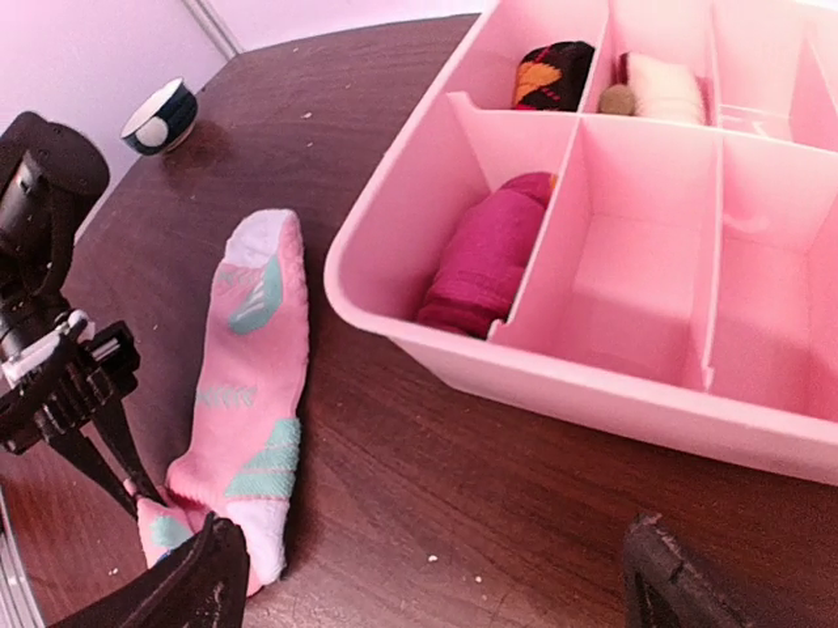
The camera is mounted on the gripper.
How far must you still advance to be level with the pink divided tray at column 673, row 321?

Approximately 9.7 centimeters

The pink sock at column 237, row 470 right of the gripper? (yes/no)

No

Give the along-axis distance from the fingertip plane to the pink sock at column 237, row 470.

Approximately 9.5 centimeters

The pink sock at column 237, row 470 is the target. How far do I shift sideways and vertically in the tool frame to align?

Left 10.0 centimeters and down 7.3 centimeters

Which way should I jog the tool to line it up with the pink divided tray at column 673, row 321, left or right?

Right

